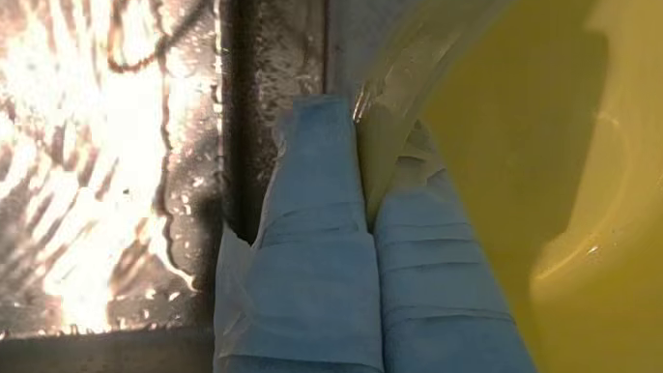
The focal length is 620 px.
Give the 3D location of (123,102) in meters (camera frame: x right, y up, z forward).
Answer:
(-0.140, 0.056, 0.413)

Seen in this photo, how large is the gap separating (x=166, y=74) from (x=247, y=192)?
9.7 centimetres

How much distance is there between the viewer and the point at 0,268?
420 mm

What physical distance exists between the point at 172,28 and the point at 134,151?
87mm

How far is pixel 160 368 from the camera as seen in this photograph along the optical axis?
1.408 ft

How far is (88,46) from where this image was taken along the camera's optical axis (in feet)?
1.306

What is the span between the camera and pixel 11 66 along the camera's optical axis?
0.392 metres

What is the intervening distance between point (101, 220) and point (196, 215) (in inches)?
2.55

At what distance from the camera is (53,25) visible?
1.279 feet

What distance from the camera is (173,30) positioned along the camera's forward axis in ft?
1.335

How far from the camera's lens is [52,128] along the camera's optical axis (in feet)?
1.337

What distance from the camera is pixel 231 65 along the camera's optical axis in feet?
1.373

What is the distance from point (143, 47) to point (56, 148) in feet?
0.295

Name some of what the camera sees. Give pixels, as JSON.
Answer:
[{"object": "yellow bowl", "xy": [660, 168]}]

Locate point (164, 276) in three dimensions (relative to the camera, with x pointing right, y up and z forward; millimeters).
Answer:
(-119, -64, 444)
